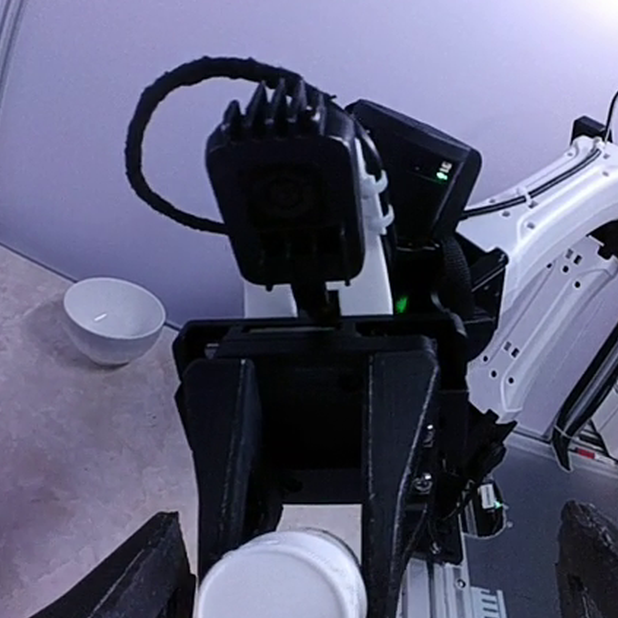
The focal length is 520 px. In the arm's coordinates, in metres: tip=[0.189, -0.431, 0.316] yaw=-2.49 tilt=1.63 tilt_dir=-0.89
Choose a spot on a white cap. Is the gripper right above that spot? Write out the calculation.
White cap: pixel (288, 582)
Going straight down, the gripper lands at: (356, 564)
Offset right in the picture ≈ -0.015 m
Offset up in the picture ≈ -0.013 m
Picture right, in the arm's axes = (cos(yaw), sin(yaw)) = (cos(-2.49), sin(-2.49)) = (-0.795, -0.606)
Picture up, in the arm's axes = (-sin(yaw), cos(yaw)) = (0.606, -0.795)
Move = offset right × picture right + offset up × picture up = -0.015 × (-0.795, -0.606) + (-0.013) × (0.606, -0.795) = (0.004, 0.019) m
Goal = tip + move = (0.189, -0.431) + (0.004, 0.019) = (0.193, -0.412) m
Distance to move = √(0.004² + 0.019²) = 0.019 m
Lined up (within 0.02 m)? 0.019 < 0.02, so yes
